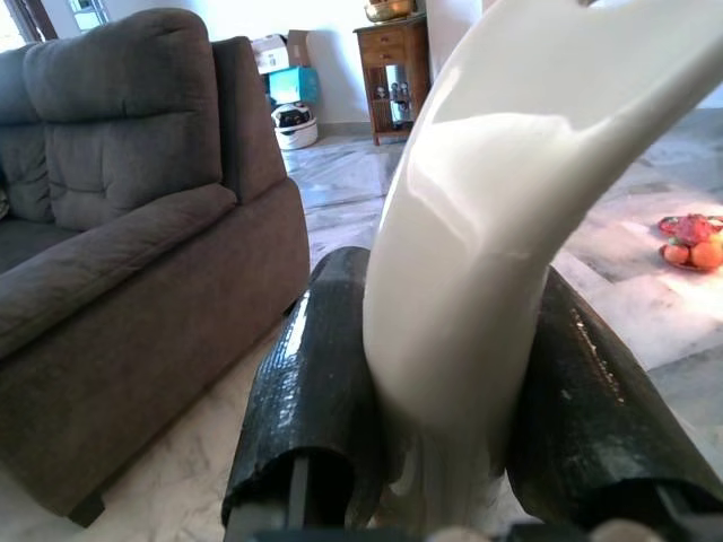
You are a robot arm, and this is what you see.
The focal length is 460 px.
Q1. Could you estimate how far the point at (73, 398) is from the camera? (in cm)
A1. 87.9 cm

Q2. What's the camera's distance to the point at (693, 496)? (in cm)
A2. 7.1 cm

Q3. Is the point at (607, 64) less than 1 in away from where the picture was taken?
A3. no

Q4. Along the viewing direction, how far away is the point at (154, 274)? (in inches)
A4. 37.8 in

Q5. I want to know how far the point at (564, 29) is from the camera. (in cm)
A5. 7.1 cm

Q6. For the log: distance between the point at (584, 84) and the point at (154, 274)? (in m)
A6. 1.005 m

